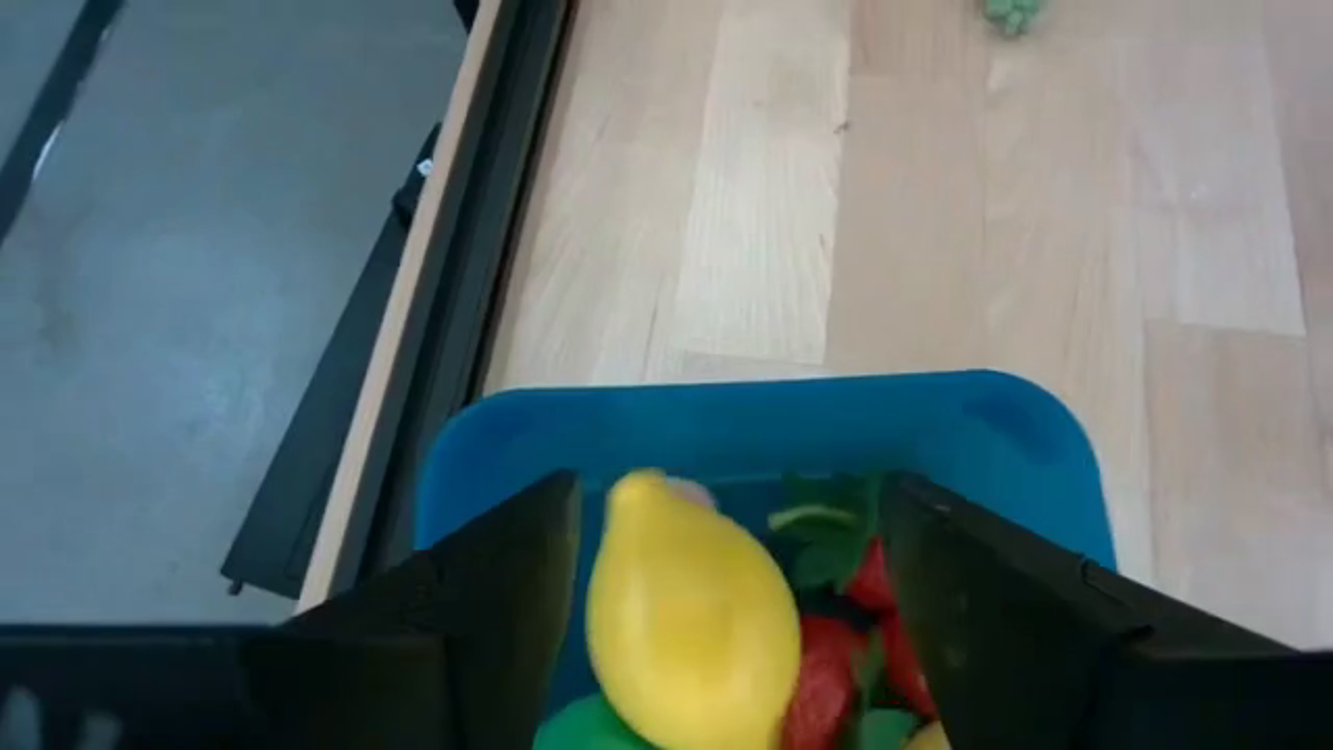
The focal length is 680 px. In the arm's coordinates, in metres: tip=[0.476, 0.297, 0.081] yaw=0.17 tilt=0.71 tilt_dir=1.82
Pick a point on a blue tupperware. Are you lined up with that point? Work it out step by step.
Blue tupperware: pixel (969, 428)
Going straight down, the gripper lands at: (732, 529)
Offset right in the image ≈ 0.049 m
Offset up in the image ≈ 0.019 m
Image right, in the arm's axes = (cos(yaw), sin(yaw)) = (cos(0.17), sin(0.17)) = (0.986, 0.169)
Image up, in the arm's axes = (-sin(yaw), cos(yaw)) = (-0.169, 0.986)
Move = offset right * image right + offset up * image up = 0.049 * (0.986, 0.169) + 0.019 * (-0.169, 0.986) = (0.045, 0.027) m
Goal = tip + move = (0.476, 0.297) + (0.045, 0.027) = (0.521, 0.324) m
Length of the move = sqrt(0.045^2 + 0.027^2) = 0.052 m
Lined up (within 0.02 m)? 0.052 >= 0.02, so no
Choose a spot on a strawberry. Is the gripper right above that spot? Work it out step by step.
Strawberry: pixel (821, 707)
Going straight down, the gripper lands at: (732, 529)
Offset right in the image ≈ 0.018 m
Offset up in the image ≈ -0.036 m
Image right, in the arm's axes = (cos(yaw), sin(yaw)) = (cos(0.17), sin(0.17)) = (0.986, 0.169)
Image up, in the arm's axes = (-sin(yaw), cos(yaw)) = (-0.169, 0.986)
Move = offset right * image right + offset up * image up = 0.018 * (0.986, 0.169) + (-0.036) * (-0.169, 0.986) = (0.024, -0.032) m
Goal = tip + move = (0.476, 0.297) + (0.024, -0.032) = (0.500, 0.265) m
Length of the move = sqrt(0.024^2 + (-0.032)^2) = 0.040 m
Lined up (within 0.02 m)? 0.040 >= 0.02, so no
